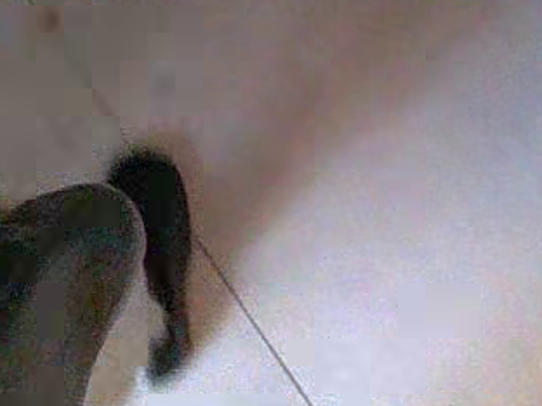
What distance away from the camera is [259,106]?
590 millimetres

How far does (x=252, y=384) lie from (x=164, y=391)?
7.6 centimetres

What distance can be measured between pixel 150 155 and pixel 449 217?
0.263 m

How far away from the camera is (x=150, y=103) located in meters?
0.588

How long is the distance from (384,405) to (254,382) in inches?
4.58

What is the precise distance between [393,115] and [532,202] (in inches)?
5.80

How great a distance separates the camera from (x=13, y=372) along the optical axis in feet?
0.228

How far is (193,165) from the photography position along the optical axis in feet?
1.955

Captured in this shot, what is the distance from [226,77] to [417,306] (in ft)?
0.852

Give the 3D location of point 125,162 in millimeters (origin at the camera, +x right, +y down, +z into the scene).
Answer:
(-121, -35, 594)

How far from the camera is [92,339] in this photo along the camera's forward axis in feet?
0.303

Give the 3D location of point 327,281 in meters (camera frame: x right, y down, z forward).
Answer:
(0.049, 0.067, 0.615)

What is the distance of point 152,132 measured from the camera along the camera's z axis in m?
0.592

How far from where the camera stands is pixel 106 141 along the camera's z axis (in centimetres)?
59.4

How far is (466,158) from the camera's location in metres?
0.603

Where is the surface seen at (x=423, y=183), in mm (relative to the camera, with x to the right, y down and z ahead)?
(133, -18, 605)

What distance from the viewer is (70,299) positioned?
82mm

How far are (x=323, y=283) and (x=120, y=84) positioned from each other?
0.243 metres
